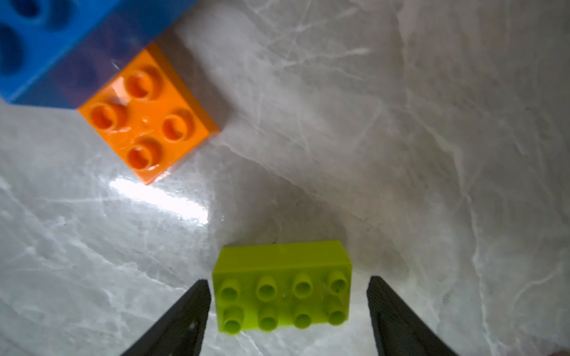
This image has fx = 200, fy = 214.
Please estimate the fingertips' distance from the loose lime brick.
around 4 mm

